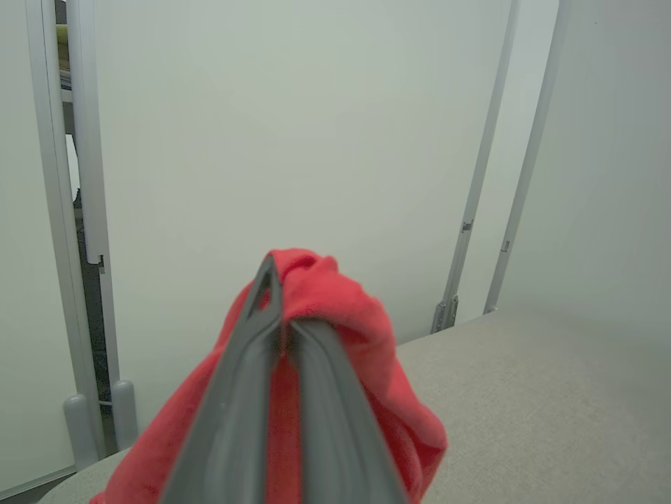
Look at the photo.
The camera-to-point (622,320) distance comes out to 85.5 cm.
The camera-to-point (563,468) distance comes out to 42.6 cm.
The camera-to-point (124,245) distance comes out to 52.3 cm.
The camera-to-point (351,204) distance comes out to 81.6 cm.
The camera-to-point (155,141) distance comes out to 50.2 cm.
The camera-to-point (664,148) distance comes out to 75.8 cm.
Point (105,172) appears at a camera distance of 47.3 cm.
